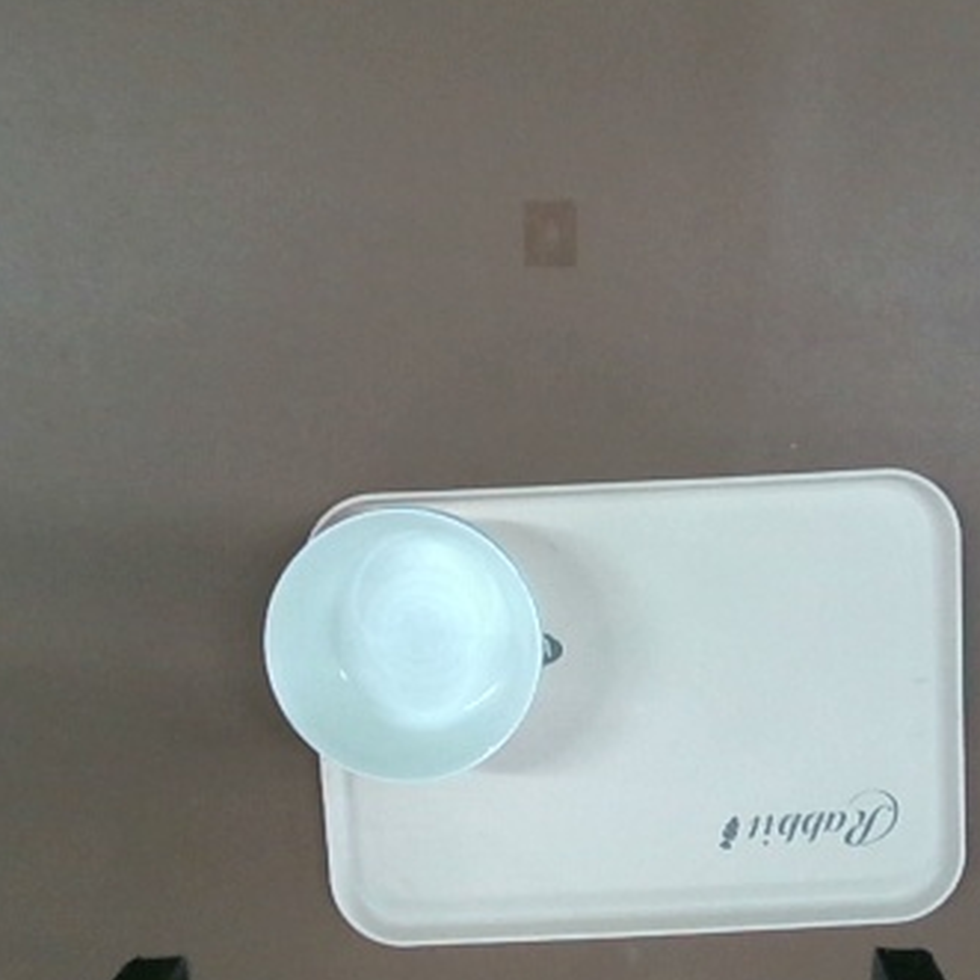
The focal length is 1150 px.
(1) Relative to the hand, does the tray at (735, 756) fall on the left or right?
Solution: right
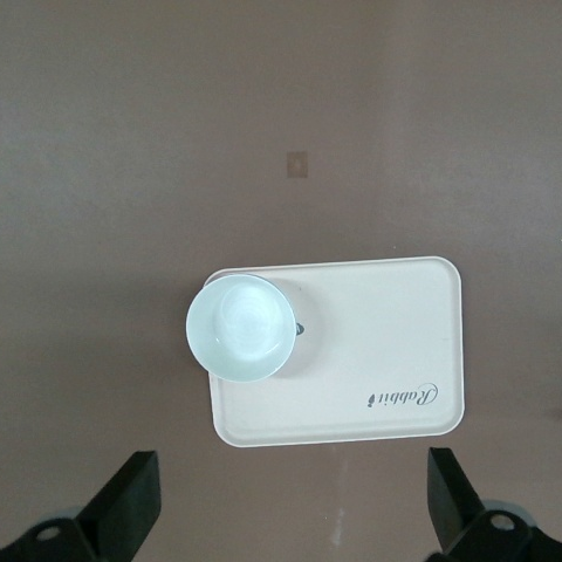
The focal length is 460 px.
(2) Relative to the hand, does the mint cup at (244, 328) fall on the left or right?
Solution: left
